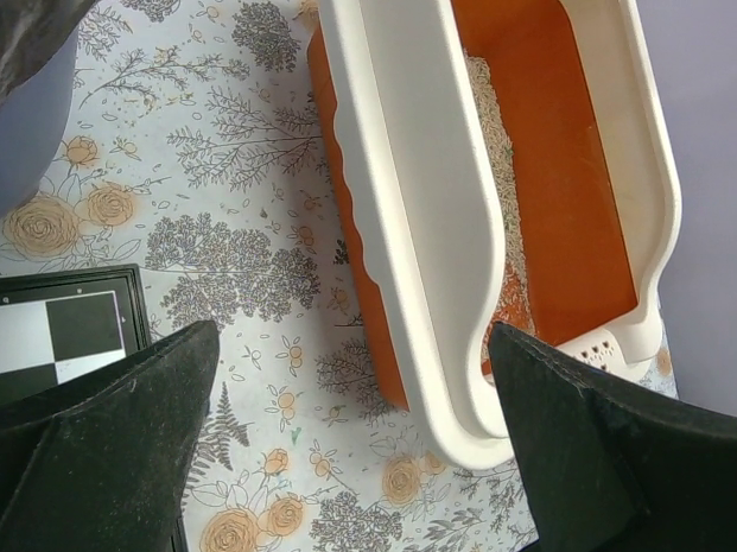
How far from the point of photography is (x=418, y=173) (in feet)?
0.918

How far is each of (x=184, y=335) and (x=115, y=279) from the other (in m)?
0.188

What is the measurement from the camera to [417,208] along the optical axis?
284 mm

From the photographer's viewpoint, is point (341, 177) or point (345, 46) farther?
point (341, 177)

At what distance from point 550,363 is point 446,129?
7.34 inches

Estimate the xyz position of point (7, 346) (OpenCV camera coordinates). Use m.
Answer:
(-0.197, 0.038, 0.247)

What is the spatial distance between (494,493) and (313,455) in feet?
0.659

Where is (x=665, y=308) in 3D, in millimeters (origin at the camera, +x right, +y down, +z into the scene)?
(452, 49, 712)

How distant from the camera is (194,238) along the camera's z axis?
32.8 centimetres

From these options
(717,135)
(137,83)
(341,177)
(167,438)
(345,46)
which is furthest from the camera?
(717,135)

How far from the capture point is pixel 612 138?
1.352 feet

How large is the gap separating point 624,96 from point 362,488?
393 millimetres

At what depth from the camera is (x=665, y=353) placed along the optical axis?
0.661 metres

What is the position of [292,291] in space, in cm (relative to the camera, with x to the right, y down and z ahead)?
(-5.9, 1.2, 36.3)

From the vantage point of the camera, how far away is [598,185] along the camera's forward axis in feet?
1.409

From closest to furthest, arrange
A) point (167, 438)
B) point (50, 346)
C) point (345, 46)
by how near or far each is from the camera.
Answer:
point (167, 438)
point (50, 346)
point (345, 46)

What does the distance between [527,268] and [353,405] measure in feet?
0.818

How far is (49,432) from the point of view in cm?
6.8

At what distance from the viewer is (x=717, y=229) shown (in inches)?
25.57

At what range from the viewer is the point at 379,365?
37.5 centimetres

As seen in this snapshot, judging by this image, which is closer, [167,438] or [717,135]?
[167,438]

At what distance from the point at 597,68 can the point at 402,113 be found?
0.241 m

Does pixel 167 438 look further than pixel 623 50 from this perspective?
No
